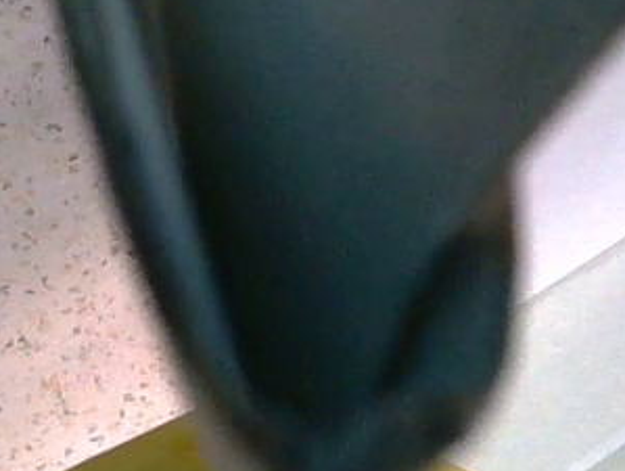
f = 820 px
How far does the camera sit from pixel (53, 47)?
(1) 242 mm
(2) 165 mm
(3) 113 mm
(1) 242 mm
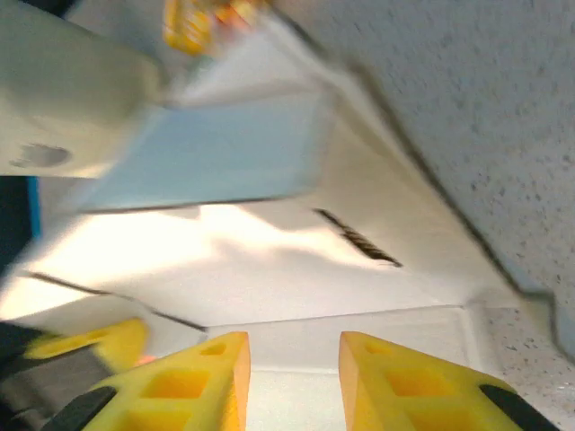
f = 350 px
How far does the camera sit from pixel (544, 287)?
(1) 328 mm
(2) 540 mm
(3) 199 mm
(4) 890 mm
(3) 199 mm
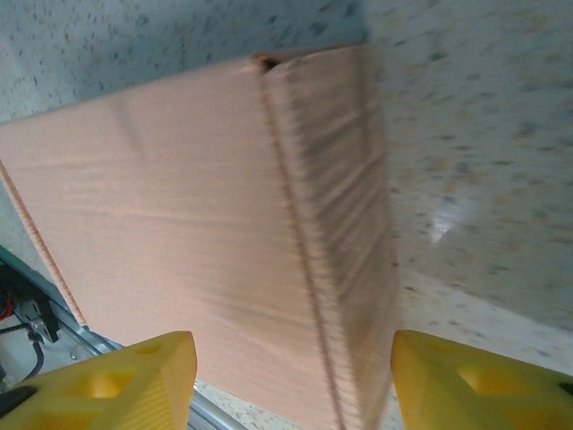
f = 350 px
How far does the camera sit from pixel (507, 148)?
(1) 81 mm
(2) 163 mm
(1) 81 mm
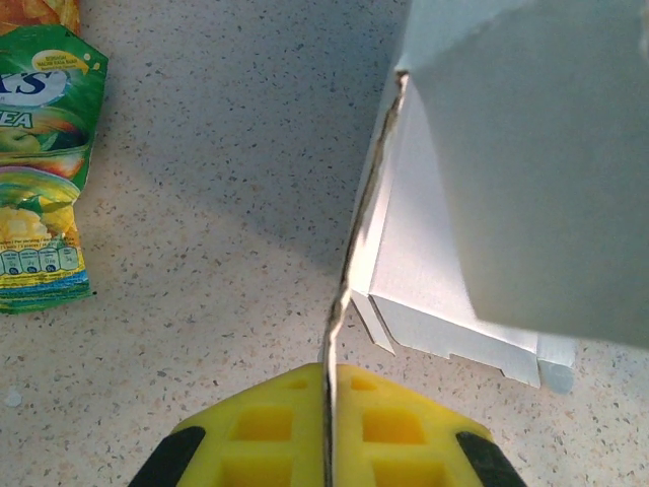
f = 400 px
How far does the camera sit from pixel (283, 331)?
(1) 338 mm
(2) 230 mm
(2) 230 mm
